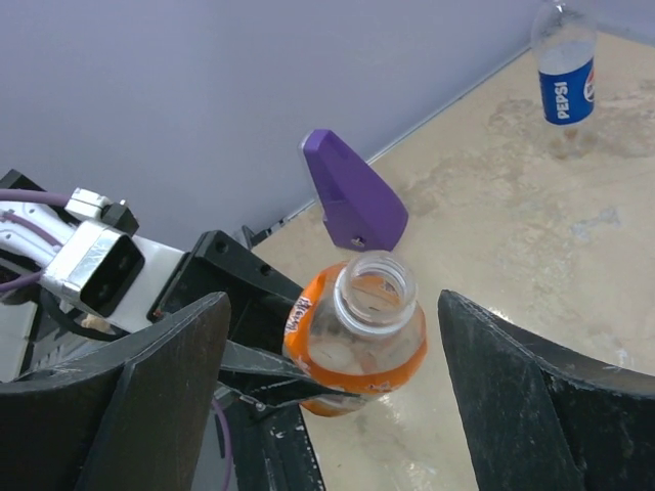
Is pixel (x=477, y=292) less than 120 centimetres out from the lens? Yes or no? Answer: yes
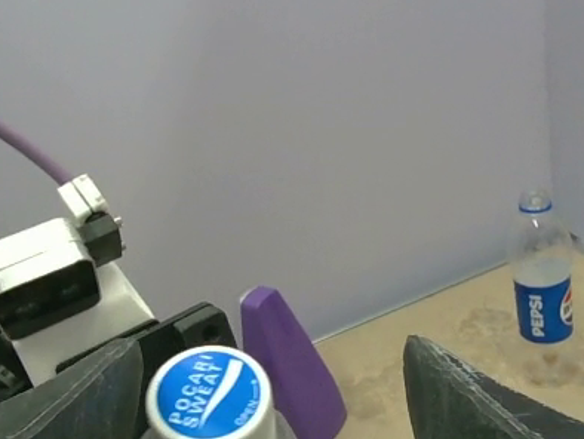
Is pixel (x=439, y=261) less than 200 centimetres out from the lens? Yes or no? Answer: yes
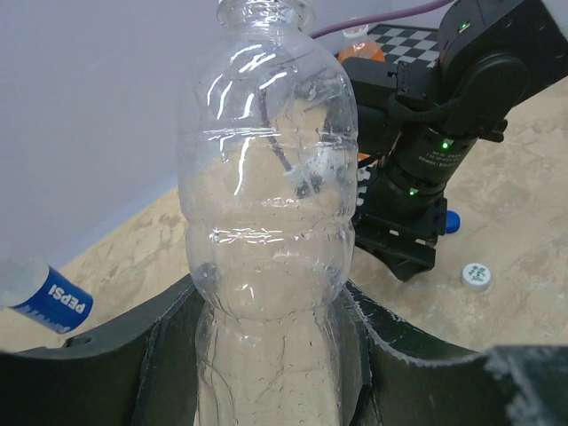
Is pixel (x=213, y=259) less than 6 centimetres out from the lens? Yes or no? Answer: no
